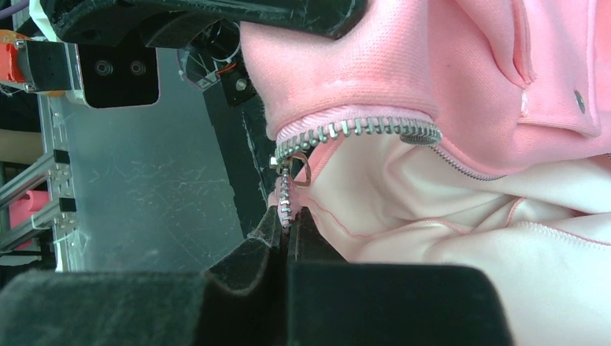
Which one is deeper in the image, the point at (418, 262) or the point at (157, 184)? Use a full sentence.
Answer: Ranking the point at (157, 184) and the point at (418, 262) by depth, the farther comes out as the point at (157, 184).
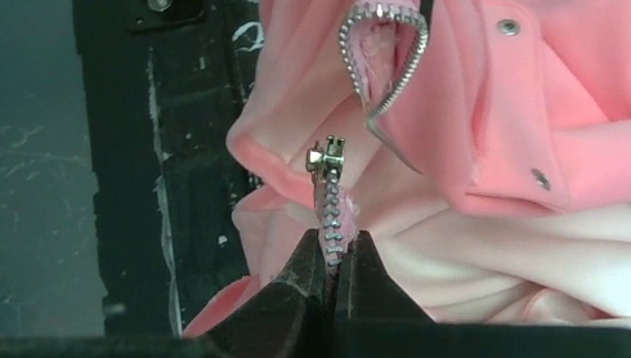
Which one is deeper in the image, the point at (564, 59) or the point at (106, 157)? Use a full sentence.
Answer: Ranking the point at (106, 157) and the point at (564, 59) by depth, the farther comes out as the point at (106, 157).
